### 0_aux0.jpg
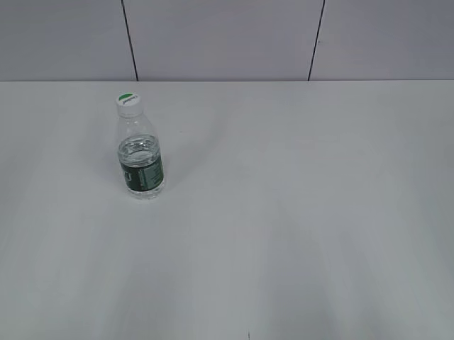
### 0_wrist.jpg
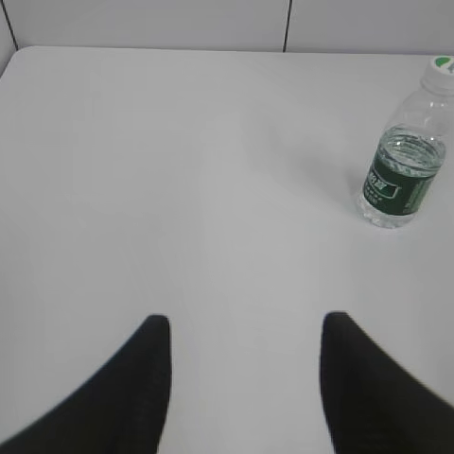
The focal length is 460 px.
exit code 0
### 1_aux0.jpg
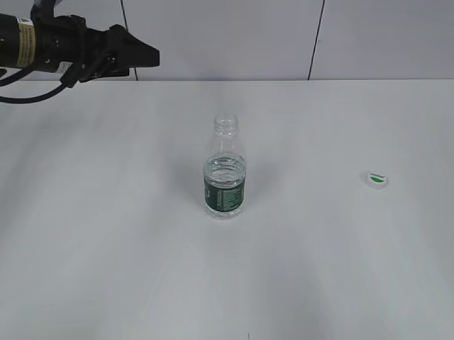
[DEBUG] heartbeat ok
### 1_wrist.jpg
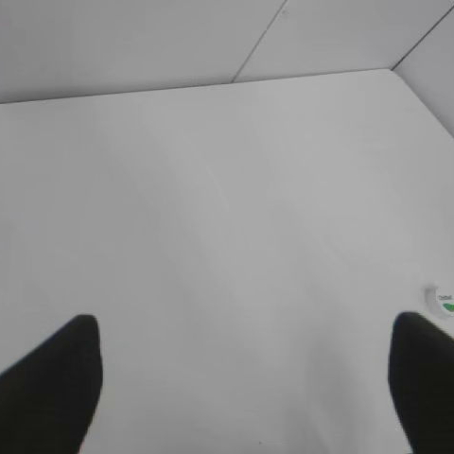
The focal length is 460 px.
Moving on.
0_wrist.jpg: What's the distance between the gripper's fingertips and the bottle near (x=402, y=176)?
~35.4 cm
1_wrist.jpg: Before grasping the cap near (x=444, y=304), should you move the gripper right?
yes
